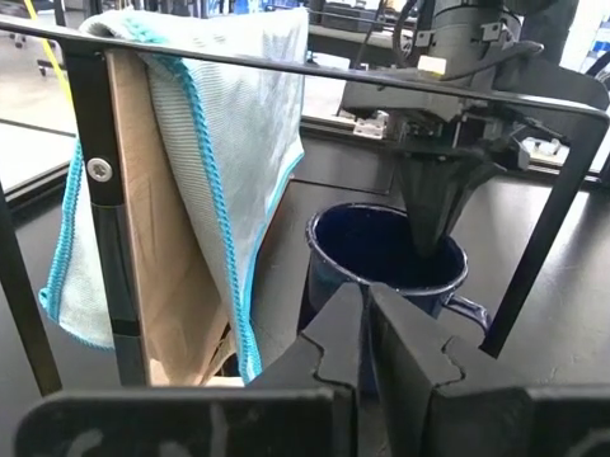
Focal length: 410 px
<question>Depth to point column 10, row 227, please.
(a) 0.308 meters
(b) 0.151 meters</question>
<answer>(b)</answer>
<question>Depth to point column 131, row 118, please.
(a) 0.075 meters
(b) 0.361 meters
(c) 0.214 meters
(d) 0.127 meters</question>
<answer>(d)</answer>
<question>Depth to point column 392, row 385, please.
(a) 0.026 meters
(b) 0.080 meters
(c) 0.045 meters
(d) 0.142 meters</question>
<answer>(b)</answer>
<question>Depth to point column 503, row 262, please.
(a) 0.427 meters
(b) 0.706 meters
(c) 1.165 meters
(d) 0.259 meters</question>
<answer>(a)</answer>
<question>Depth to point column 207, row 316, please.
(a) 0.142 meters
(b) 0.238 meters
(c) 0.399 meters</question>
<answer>(b)</answer>
